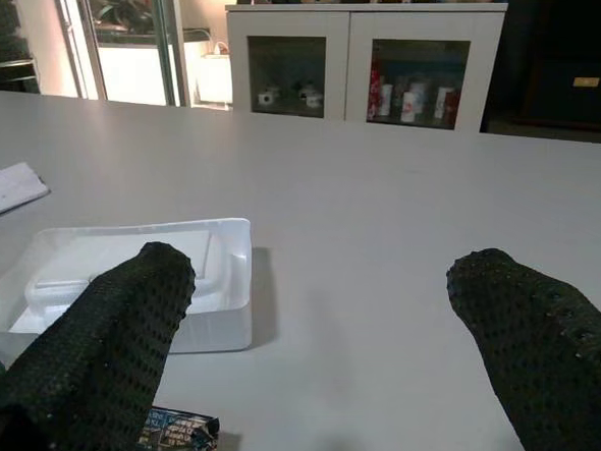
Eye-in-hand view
camera depth of the wrapper at (x=180, y=433) (mm): 165
the tray at (x=210, y=317) z-depth (mm): 214
range the tray at (x=210, y=317) to the wrapper at (x=180, y=433) (mm): 61
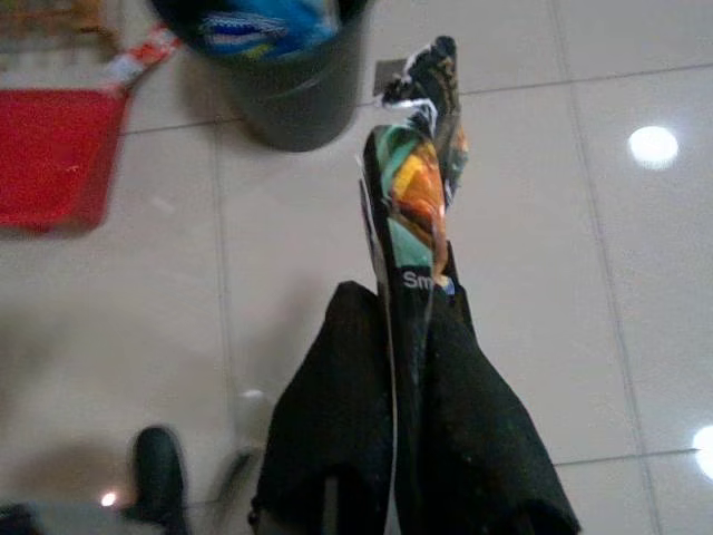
camera depth of the crinkled snack wrapper at (x=418, y=180) (mm): 94
pixel (x=623, y=437) z-depth (mm): 626
range pixel (x=621, y=219) to the crinkled snack wrapper at (x=418, y=180) (mm): 701
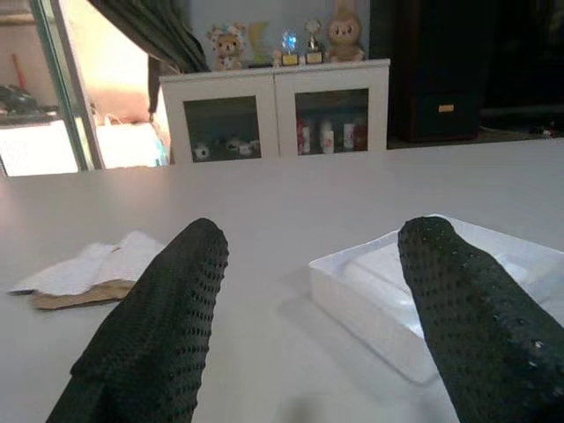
camera depth of the foam tray at (x=388, y=292) (mm): 220
pixel (x=92, y=162) z-depth (mm): 1364
range pixel (x=40, y=307) to the foam tray at (x=388, y=292) (mm): 260
